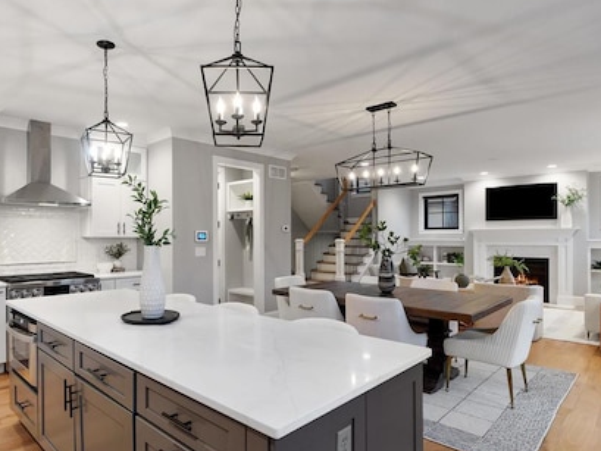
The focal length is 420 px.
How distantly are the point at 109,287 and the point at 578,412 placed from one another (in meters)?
4.39

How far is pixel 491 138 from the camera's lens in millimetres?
5959

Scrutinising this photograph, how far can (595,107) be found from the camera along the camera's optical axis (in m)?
4.71

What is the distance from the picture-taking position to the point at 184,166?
4.89 meters

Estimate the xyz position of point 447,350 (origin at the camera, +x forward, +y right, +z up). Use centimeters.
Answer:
(367, 118, -104)

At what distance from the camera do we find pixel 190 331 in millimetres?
1991

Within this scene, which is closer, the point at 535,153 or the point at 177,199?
the point at 177,199

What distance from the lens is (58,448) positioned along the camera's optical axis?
2.07 metres

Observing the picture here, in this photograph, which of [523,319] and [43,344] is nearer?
[43,344]

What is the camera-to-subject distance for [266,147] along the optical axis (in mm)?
5931

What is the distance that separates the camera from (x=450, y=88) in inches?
154

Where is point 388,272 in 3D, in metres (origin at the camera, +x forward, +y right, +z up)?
(4.19, 0.81, -0.46)

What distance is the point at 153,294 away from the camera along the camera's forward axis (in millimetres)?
2146

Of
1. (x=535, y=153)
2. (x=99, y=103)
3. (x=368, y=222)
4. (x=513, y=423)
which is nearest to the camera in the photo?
(x=513, y=423)

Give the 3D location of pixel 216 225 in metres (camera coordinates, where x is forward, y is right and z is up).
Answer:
(5.26, -1.09, 0.00)

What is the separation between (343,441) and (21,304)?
2.32 meters

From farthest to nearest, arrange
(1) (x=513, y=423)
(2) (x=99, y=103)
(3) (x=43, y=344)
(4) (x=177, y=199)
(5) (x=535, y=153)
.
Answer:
(5) (x=535, y=153) > (4) (x=177, y=199) > (2) (x=99, y=103) > (1) (x=513, y=423) > (3) (x=43, y=344)

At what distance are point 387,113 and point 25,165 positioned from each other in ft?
12.9

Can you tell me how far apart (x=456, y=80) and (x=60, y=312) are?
3.45 m

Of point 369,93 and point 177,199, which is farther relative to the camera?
point 177,199

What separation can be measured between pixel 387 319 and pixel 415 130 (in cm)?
279

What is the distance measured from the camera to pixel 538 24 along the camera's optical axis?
111 inches

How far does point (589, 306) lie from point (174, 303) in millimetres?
5435
